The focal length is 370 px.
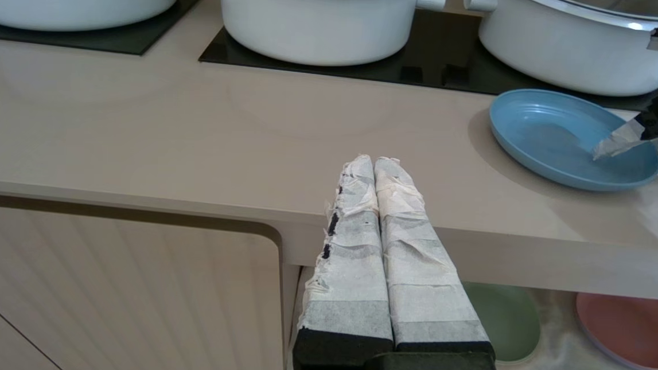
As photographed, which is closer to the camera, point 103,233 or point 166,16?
point 103,233

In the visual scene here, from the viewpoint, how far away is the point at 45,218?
14.50 inches

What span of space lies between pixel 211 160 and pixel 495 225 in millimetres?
286

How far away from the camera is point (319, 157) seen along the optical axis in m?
0.40

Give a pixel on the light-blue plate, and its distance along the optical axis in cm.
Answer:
(553,136), 47.4 cm

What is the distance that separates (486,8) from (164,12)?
53.4 cm

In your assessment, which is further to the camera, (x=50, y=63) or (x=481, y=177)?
(x=50, y=63)

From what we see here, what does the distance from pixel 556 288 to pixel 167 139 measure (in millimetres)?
455

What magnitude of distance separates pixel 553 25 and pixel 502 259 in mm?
367

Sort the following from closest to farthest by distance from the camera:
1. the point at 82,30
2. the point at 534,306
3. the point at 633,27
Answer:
the point at 633,27 → the point at 82,30 → the point at 534,306

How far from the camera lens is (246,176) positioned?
370 millimetres

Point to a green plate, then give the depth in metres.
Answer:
(507, 319), 0.734 metres

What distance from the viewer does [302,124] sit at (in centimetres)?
44.5

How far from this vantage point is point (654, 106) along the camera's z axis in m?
0.36

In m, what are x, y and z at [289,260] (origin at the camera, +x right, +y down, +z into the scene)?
(-0.041, 0.082, 0.402)

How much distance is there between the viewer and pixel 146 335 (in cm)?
53.3

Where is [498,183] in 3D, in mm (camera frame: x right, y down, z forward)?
(183, -2, 394)

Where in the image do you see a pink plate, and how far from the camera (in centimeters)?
(634,331), 71.5 centimeters

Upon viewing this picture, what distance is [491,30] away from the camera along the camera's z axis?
0.62 m

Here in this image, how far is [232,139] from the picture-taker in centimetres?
41.2
